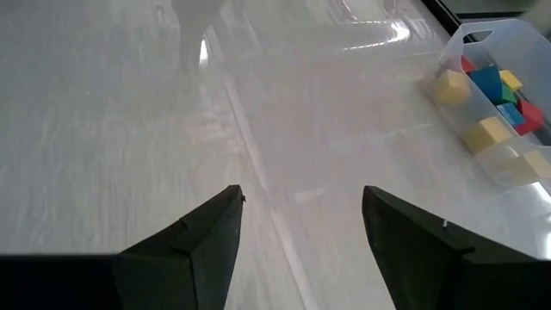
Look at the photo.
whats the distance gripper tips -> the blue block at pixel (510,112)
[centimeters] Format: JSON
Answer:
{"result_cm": 37.5}
